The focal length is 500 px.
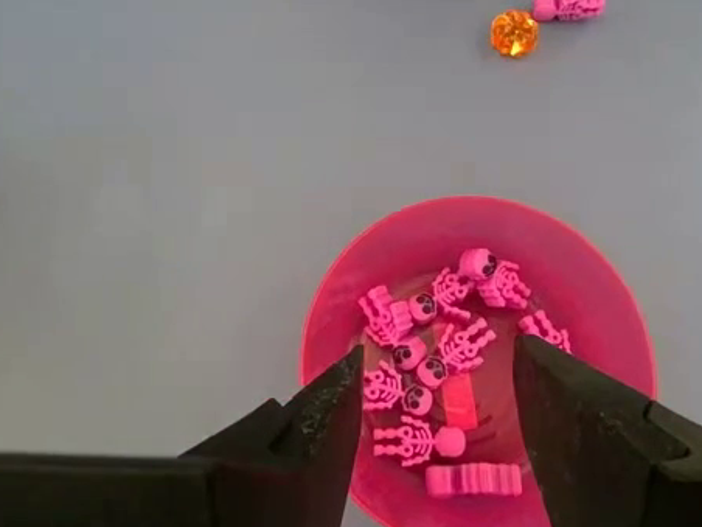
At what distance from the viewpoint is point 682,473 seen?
0.170 feet

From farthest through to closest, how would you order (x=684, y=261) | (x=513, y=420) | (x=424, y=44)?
1. (x=424, y=44)
2. (x=684, y=261)
3. (x=513, y=420)

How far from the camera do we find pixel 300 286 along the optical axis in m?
0.22

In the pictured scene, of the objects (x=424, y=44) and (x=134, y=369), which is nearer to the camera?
(x=134, y=369)

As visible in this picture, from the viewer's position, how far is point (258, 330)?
0.22 m

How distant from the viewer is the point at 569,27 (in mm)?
259

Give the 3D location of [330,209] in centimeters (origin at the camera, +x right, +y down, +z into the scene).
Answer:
(-0.9, -2.5, 23.2)

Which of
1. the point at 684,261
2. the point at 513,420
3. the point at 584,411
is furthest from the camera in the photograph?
the point at 684,261

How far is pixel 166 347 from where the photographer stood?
8.49 inches

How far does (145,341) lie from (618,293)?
7.40 inches

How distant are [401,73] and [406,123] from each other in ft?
0.09

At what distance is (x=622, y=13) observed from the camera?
26.1 centimetres

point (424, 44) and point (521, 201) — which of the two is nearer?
point (521, 201)

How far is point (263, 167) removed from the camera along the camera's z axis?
0.24 m

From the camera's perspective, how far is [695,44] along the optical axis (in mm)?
255

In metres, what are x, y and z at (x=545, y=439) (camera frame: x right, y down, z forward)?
(0.034, 0.030, 0.084)

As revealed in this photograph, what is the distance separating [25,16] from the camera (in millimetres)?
268

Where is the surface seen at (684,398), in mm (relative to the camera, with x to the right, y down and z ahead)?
(142, 57, 203)

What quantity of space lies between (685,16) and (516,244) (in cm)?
18.3

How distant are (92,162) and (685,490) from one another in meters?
0.26

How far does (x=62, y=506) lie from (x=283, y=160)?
0.699 ft

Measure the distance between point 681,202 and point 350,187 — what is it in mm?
157

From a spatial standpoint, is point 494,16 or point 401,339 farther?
point 494,16
